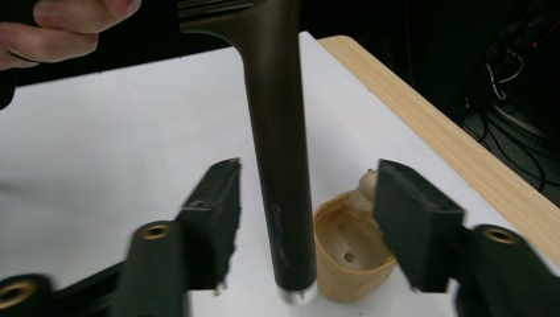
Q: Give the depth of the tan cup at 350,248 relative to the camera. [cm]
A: It's roughly 25.2 centimeters from the lens.
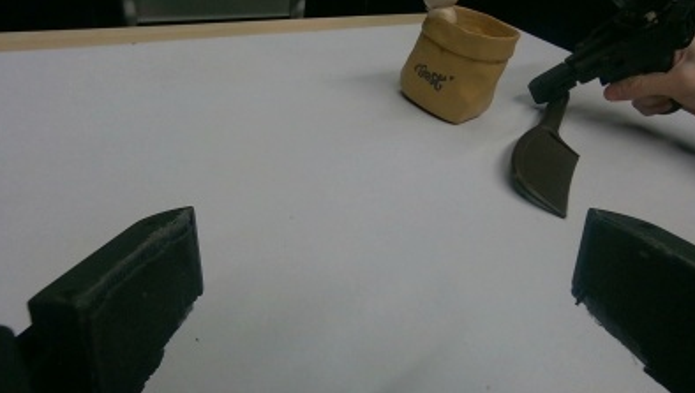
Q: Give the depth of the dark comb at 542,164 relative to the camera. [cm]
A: It's roughly 29.1 centimeters from the lens.
